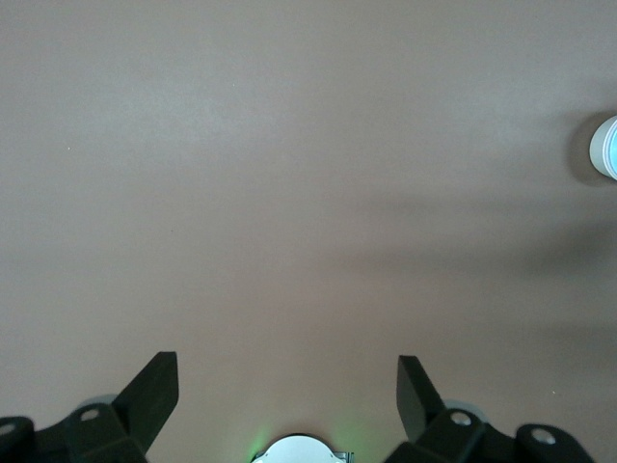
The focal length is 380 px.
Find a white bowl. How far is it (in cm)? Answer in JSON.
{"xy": [603, 149], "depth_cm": 56.0}
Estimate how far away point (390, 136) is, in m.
0.594
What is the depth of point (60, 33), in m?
0.558
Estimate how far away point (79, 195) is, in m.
0.611
